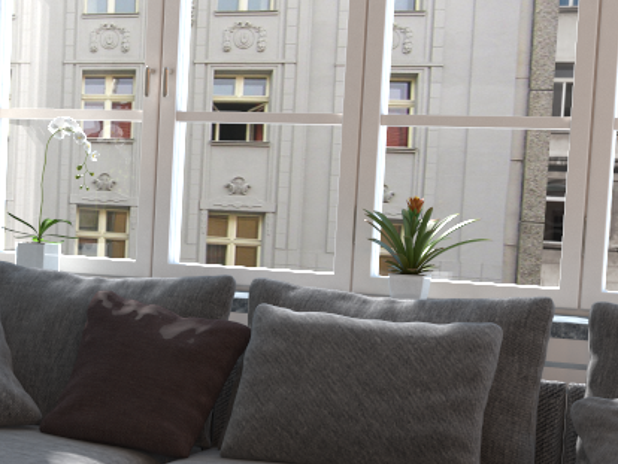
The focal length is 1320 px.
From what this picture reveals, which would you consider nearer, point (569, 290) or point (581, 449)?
point (581, 449)

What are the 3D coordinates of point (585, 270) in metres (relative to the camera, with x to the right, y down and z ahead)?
(0.80, 0.12, 3.96)

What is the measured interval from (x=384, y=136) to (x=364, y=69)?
34.3m

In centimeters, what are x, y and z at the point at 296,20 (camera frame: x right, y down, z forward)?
(-65, -990, 6275)

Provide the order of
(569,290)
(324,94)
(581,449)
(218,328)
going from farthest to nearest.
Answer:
1. (324,94)
2. (569,290)
3. (218,328)
4. (581,449)

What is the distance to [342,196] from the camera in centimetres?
418

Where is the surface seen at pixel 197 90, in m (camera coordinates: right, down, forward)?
(-5.42, -6.87, 64.28)

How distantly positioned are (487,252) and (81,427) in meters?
56.5

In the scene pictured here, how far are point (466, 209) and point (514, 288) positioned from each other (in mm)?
56100

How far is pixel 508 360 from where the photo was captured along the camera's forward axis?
3386 millimetres

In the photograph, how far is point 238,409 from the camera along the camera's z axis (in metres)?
3.36

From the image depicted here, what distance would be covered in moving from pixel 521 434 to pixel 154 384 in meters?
0.94

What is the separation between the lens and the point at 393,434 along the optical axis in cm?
321

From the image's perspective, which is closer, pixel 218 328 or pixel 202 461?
pixel 202 461

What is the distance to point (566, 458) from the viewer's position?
3.41 m

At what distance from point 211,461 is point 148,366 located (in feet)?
1.12

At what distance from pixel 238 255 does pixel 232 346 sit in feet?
197

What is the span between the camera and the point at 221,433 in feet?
11.6

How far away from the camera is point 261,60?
63315mm

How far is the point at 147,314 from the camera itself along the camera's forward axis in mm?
3591

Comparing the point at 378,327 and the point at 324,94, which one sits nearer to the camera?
the point at 378,327

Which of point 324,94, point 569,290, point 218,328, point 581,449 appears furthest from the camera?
point 324,94

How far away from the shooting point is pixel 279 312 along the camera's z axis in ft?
11.5
